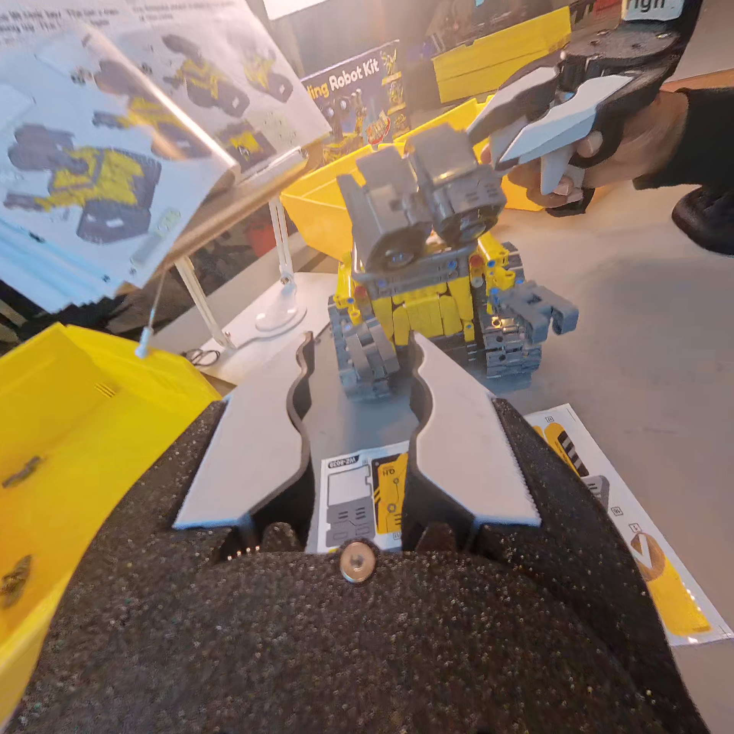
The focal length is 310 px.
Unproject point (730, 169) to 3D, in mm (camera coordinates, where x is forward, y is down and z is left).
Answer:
(253, -162, -298)

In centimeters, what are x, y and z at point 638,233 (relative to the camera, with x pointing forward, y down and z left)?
(33.5, -14.5, -29.6)

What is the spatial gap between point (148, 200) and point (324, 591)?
0.261 metres

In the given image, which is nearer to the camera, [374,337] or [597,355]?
[374,337]

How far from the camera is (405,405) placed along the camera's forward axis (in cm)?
26.5

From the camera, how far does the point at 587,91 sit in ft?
0.670

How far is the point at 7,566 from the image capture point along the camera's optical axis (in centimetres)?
26.0

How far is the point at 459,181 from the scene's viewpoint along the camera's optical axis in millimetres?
159

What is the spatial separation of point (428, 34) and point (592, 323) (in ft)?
2.691

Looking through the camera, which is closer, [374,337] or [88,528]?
[374,337]

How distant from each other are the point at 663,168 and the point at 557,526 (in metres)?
0.356

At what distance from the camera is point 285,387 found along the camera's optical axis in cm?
9.9

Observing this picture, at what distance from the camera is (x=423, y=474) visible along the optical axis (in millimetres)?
72

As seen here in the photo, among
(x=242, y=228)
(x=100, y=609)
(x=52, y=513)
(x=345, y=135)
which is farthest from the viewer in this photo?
(x=242, y=228)

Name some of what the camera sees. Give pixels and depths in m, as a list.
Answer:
- kit box (357, 91): 0.579 m
- white stand (278, 314): 0.421 m
- sticker sheet (357, 496): 0.220 m
- open instruction booklet (99, 159): 0.201 m

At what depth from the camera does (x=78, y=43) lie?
8.14 inches

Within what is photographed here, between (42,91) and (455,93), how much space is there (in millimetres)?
1009

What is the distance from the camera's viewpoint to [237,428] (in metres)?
0.084
